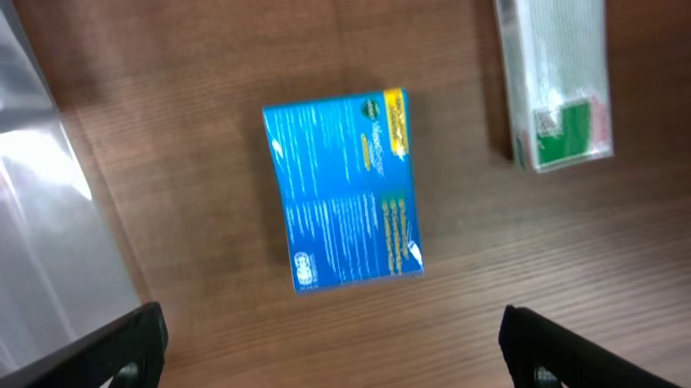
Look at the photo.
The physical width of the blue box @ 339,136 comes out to 75 millimeters.
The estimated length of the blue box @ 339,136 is 109 millimeters.
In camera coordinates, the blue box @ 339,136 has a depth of 195 millimeters.
